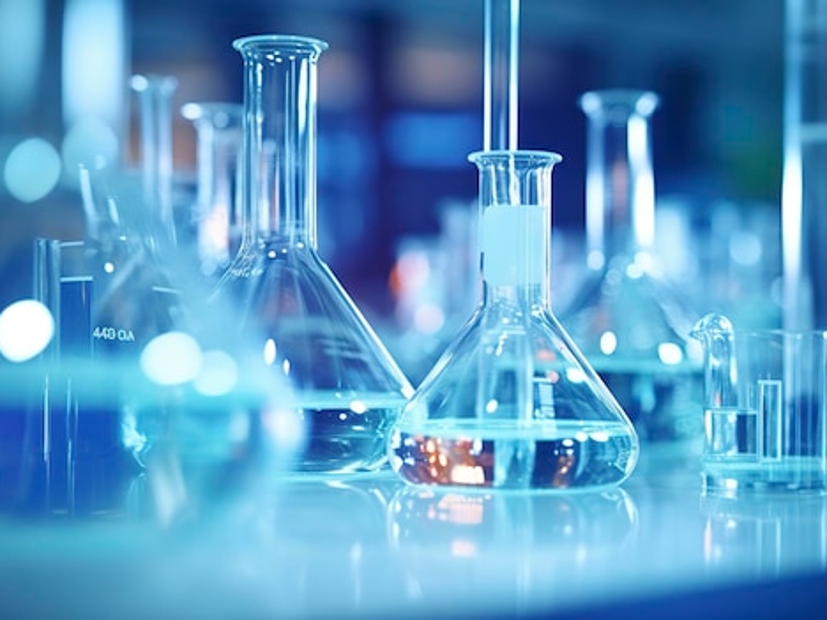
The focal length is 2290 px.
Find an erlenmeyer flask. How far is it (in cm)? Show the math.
Location: (299, 272)
Edge pixels: (253, 39), (349, 470)
Apparent span = √((349 - 253)² + (470 - 39)²) = 442 px
Physical span ≈ 18.0 cm
Distance from the camera = focal length × physical span / apparent span = 2290 × 18.0 / 442 = 93.3 cm
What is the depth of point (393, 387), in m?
0.94
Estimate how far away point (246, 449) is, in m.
0.76
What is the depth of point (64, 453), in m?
0.82
